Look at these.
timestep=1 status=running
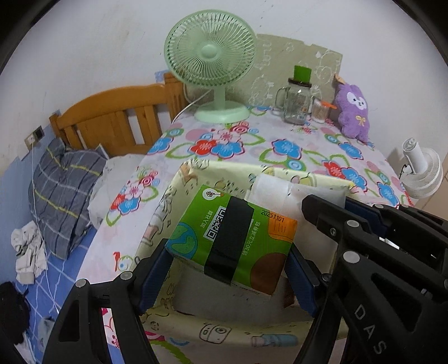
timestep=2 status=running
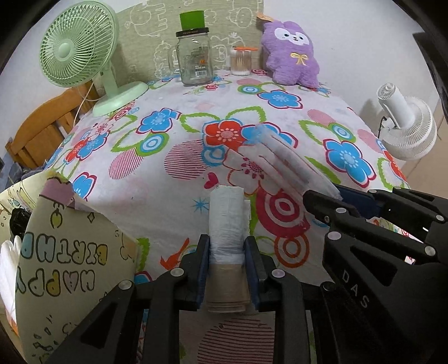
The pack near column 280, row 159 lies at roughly 151 millimetres from the camera.
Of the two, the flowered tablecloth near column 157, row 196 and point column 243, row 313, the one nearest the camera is point column 243, row 313.
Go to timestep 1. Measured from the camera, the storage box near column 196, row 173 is 183 millimetres away.
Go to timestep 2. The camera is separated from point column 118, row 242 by 98 millimetres.
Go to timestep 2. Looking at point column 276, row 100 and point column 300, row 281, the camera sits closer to point column 300, row 281.
